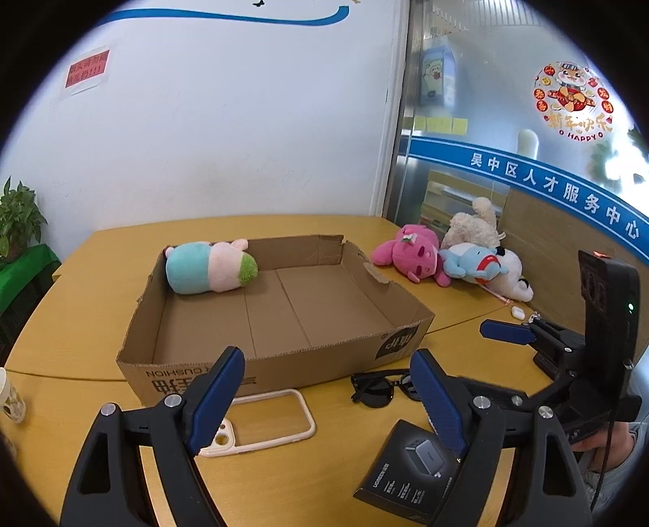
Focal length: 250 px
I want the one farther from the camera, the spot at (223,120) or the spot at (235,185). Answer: spot at (235,185)
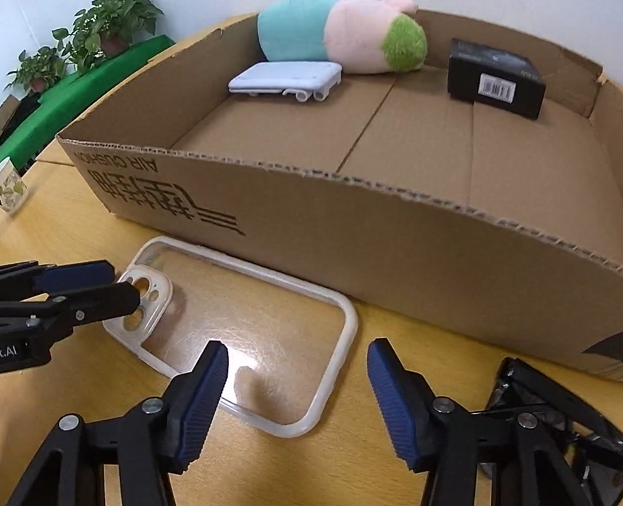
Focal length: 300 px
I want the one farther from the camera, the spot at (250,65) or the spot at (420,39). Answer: spot at (250,65)
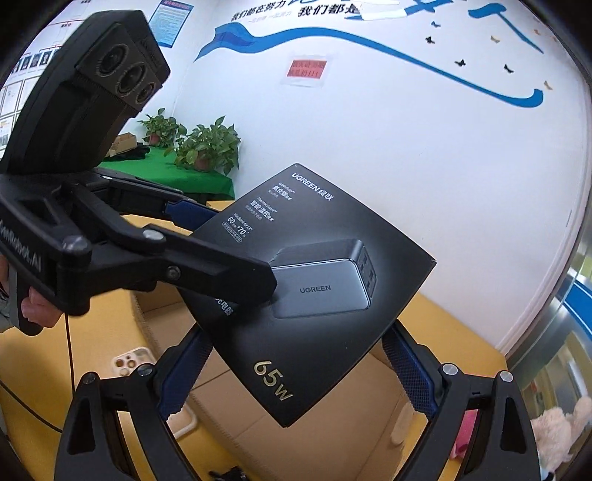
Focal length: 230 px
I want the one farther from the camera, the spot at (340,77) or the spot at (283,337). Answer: spot at (340,77)
